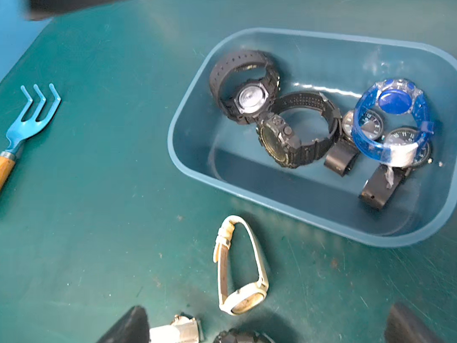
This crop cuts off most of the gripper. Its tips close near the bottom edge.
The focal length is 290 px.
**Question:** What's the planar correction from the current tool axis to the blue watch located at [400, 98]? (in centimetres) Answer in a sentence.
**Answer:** Move 13.0 cm to the right and 2.3 cm up.

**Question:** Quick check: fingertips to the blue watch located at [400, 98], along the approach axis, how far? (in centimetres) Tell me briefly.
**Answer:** Roughly 20.4 cm.

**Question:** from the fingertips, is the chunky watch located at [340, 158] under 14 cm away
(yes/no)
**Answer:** no

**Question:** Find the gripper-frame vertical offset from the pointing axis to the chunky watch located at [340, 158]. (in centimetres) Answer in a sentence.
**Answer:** In the tool frame, the vertical correction needed to align with the chunky watch located at [340, 158] is 2.4 cm down.

